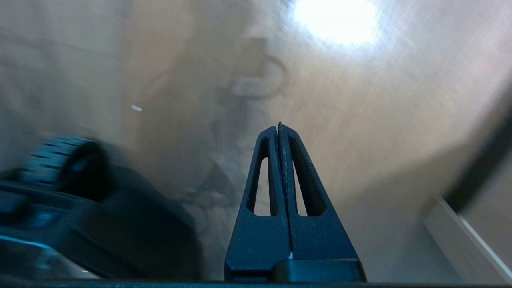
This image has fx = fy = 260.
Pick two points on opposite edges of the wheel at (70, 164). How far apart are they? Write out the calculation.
Actual size ≈ 13.6 cm
Opposite edges: (31, 155), (108, 174)
Apparent size = sqrt((108 - 31)^2 + (174 - 155)^2) = 79 px
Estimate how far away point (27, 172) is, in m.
0.386
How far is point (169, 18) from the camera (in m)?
0.390
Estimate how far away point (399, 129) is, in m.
0.441
